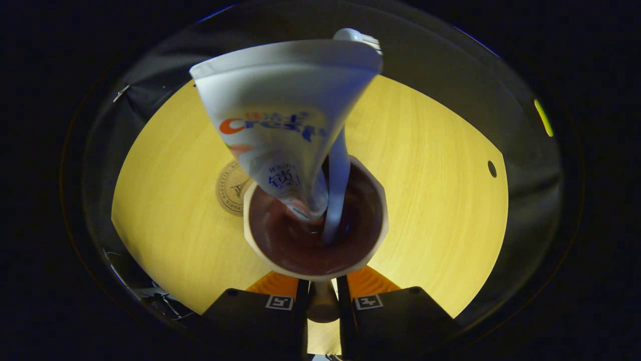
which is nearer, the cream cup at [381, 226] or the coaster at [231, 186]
the cream cup
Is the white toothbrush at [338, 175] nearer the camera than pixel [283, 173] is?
no
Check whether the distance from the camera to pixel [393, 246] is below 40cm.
yes
